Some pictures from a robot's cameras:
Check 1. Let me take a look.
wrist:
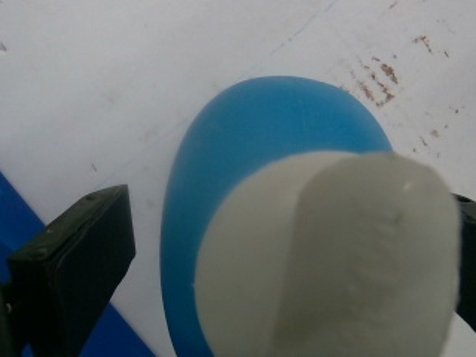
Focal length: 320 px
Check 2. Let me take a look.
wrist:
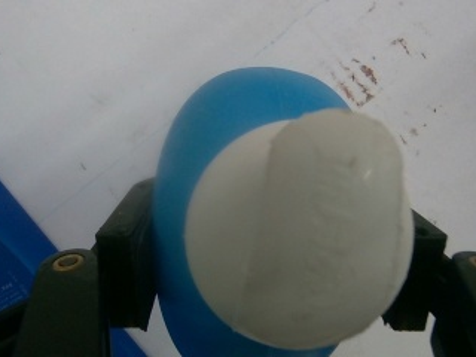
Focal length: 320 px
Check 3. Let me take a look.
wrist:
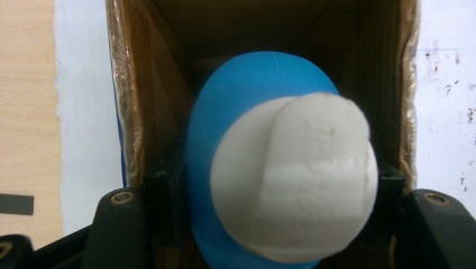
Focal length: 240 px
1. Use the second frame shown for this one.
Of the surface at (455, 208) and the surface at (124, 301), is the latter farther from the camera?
no
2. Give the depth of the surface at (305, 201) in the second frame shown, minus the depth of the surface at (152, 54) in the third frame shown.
-6.5 cm
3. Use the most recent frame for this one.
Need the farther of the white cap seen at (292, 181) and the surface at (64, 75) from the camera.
the surface at (64, 75)
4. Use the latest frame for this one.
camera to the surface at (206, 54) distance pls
20.8 cm
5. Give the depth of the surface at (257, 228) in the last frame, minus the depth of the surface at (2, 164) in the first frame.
-16.0 cm
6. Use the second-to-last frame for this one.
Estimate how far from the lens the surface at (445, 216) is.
24.7 cm
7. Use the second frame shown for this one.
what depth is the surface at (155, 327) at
22.8 cm
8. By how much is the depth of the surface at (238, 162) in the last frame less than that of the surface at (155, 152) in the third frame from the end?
16.0 cm
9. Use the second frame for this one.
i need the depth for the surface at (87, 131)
22.4 cm
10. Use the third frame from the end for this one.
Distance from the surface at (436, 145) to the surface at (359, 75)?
7.6 cm
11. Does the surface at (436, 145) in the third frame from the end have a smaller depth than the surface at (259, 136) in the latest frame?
no
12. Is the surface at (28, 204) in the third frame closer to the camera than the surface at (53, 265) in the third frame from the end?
no
